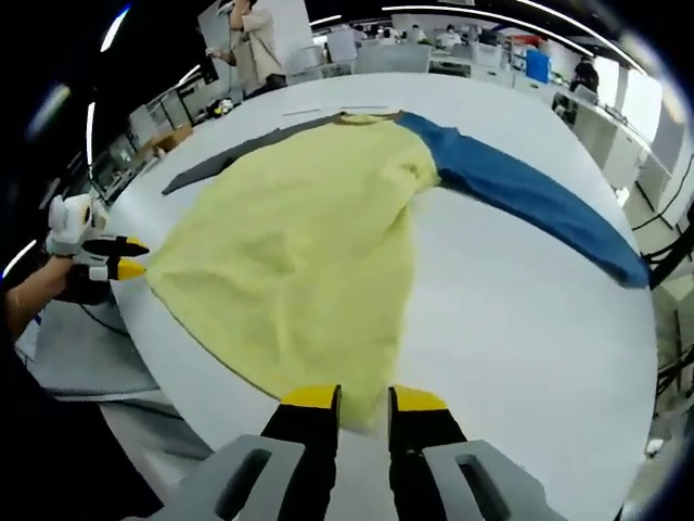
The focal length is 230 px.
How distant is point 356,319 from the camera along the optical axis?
5.96 inches

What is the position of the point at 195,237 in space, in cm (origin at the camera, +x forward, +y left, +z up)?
(24.4, 21.2, 5.4)

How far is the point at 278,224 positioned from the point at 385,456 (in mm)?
216

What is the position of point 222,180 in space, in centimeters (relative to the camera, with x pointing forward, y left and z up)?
(31.2, 22.6, 16.3)

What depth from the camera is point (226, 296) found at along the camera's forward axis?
0.181 m

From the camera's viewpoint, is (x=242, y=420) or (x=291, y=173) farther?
(x=291, y=173)

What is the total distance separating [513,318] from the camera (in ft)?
0.432

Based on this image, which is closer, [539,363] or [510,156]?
[539,363]

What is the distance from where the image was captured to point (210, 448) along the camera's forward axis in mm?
113

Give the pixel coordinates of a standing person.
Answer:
(255, 43)

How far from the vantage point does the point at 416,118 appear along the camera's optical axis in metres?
0.307

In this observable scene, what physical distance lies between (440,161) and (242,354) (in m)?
0.278

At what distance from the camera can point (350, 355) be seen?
0.139 metres

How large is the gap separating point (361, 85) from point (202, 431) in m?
0.877

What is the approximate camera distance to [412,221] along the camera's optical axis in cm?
18.9

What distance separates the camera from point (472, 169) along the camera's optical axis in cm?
21.8

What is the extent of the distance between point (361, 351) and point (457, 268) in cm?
9.1

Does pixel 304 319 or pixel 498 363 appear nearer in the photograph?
pixel 498 363
